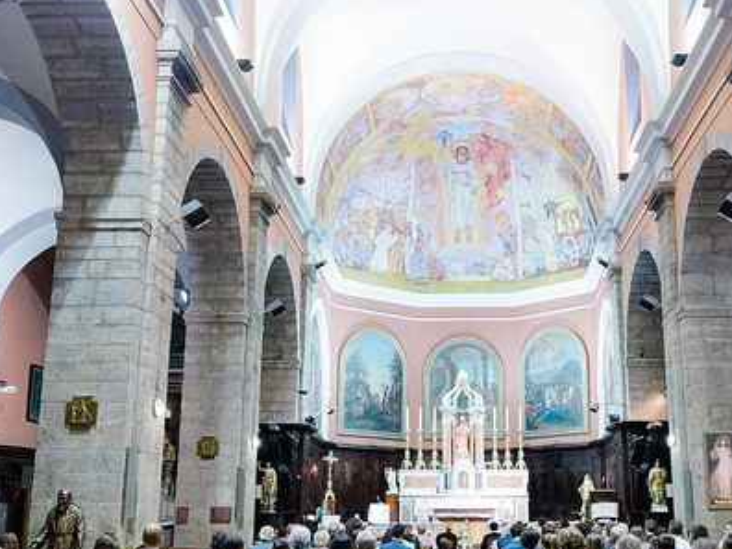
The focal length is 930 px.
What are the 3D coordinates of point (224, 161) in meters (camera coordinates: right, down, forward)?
(-2.08, -1.66, 14.10)

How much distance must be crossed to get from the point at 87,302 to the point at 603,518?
10.8 meters

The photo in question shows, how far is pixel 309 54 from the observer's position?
2009 centimetres

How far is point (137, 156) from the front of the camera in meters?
10.6

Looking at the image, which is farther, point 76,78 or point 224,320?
point 224,320

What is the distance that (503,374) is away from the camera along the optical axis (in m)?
27.3

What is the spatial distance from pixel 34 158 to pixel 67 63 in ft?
17.9

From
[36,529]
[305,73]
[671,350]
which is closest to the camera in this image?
[36,529]

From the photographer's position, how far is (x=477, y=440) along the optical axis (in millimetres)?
23888

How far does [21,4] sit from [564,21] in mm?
12768

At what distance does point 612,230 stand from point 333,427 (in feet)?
31.9

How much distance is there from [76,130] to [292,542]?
5.17 meters

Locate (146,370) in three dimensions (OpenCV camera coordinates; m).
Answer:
(-2.37, 1.05, 10.33)

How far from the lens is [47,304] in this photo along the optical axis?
66.6 ft

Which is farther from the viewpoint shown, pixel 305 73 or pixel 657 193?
pixel 305 73

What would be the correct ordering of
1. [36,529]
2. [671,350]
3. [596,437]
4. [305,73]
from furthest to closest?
[596,437] > [305,73] > [671,350] > [36,529]

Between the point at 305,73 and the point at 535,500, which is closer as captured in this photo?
the point at 305,73

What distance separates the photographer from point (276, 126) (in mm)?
16184

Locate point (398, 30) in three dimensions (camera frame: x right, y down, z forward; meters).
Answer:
(0.75, -5.47, 21.19)

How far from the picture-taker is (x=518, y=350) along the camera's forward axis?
2740 centimetres

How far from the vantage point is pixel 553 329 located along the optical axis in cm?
2681

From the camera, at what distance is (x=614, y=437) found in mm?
19625

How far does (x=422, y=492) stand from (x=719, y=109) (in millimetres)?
12950
